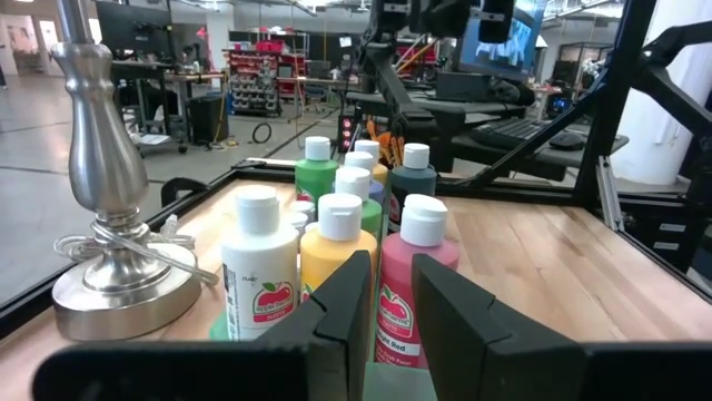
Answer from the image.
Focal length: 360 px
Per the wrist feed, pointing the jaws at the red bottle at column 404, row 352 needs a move down.
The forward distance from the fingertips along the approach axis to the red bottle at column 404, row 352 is 0.090 m.
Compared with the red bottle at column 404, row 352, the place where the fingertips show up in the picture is higher.
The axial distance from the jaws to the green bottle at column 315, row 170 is 0.320 m.
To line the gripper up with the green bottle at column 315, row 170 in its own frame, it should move 0.063 m to the left and 0.054 m down.
